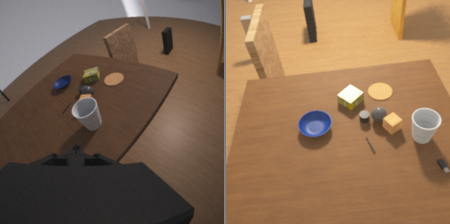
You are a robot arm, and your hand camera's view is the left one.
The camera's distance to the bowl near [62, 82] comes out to 30.0 inches.
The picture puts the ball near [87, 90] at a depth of 22.2 inches.
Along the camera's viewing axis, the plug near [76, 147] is 17.1 inches out.
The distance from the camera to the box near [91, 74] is 25.6 inches.
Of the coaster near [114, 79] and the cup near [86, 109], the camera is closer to the cup.
